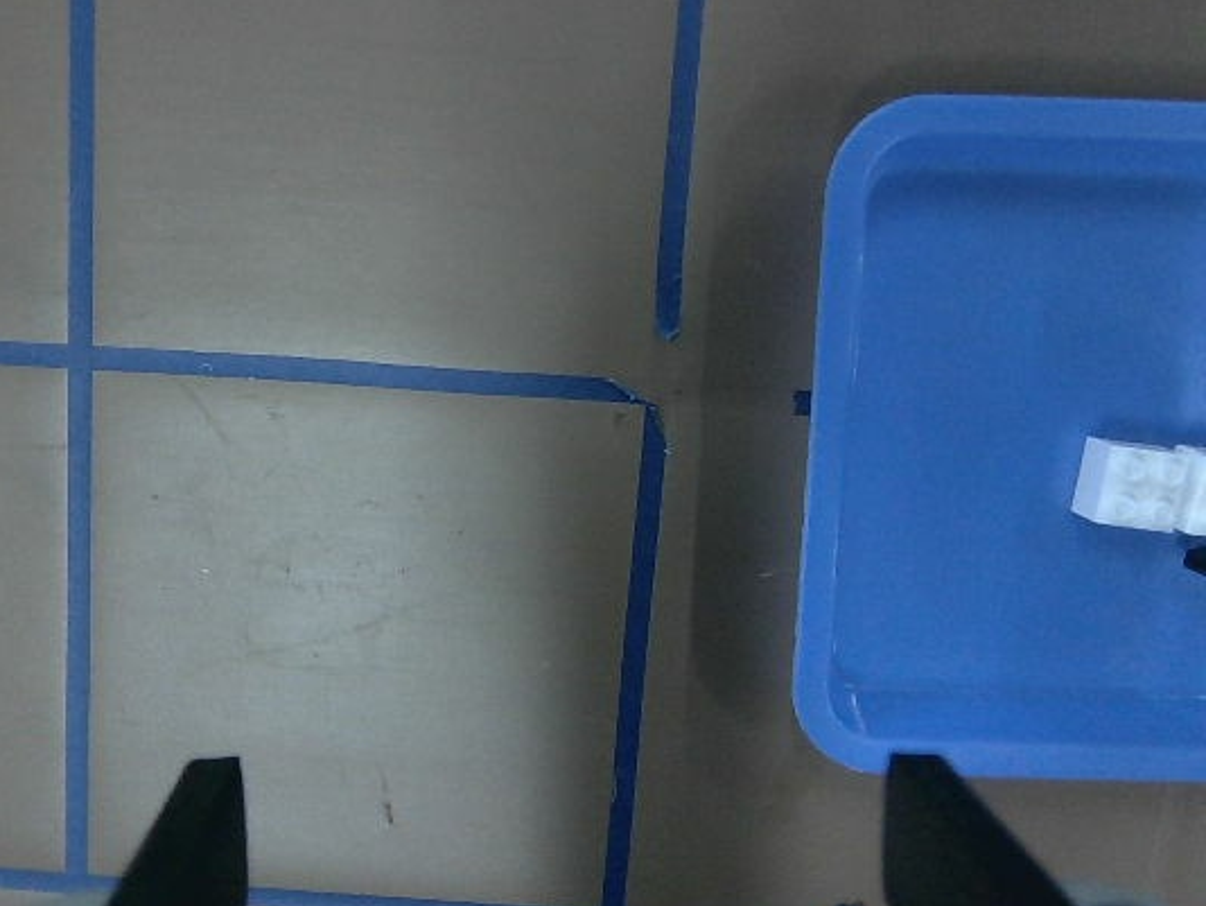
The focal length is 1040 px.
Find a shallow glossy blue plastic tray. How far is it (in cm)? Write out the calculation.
Pixel: (1012, 283)
Edges: (1000, 98), (1000, 773)
Size in pixels = 773 - 98 = 675 px
Real size ≈ 26.7 cm
Distance = focal length * real size / size in pixels = 1040 * 26.7 / 675 = 41.1 cm
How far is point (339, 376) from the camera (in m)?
0.434
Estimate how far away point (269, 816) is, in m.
0.462
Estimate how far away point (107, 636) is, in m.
0.452
